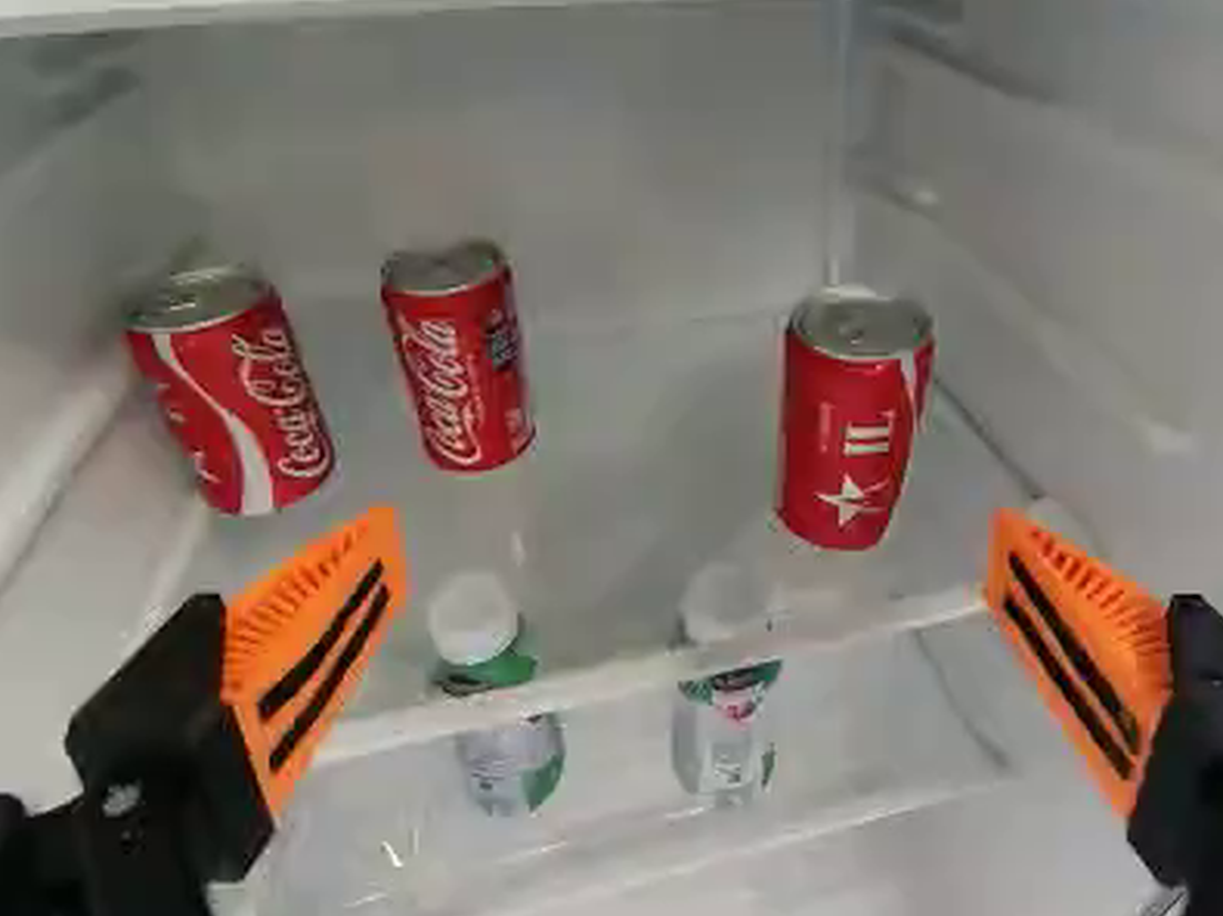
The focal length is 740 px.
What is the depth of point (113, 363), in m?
0.298
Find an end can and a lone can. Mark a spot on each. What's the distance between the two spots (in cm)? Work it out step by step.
End can: pixel (233, 391), depth ≈ 30.5 cm
Lone can: pixel (859, 419), depth ≈ 27.9 cm
Offset across the image ≈ 25.3 cm
Depth offset = 30.5 − 27.9 = 2.6 cm
Total distance = √(offset across the image² + depth offset²) = √(25.3² + 2.6²) = 25.4 cm
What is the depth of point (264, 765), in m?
0.123
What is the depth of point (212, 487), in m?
0.329
